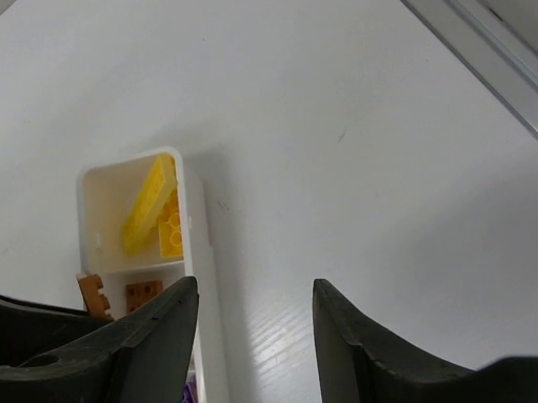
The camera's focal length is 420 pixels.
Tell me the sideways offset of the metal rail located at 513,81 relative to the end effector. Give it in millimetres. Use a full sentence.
With respect to the gripper tips, the lateral displacement of the metal rail located at 513,81 is 198 millimetres to the right.
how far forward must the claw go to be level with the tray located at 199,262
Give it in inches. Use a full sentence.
The fingertips would draw level with the tray located at 199,262 after a forward move of 4.4 inches.
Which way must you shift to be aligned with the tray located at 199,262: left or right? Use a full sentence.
To grasp the tray located at 199,262, the jaws have to slide left.
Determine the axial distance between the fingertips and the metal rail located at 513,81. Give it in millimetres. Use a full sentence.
Only counting the approach direction, the metal rail located at 513,81 is forward of the fingertip plane by 223 millimetres.
